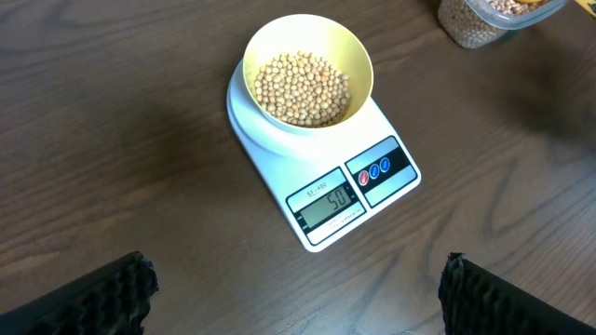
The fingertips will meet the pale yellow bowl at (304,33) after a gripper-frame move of 0.2 inches right, 2.4 inches up and 10.3 inches forward.
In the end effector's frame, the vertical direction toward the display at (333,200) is down.
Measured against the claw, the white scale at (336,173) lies right.
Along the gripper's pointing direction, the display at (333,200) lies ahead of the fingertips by 7.5 inches.
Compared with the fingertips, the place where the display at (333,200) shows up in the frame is higher.
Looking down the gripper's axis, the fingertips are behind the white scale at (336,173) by 8.2 inches.
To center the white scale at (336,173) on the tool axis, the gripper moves 1.5 inches right and 2.8 inches down.
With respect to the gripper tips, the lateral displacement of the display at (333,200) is 1.3 inches right.
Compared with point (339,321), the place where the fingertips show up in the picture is higher.
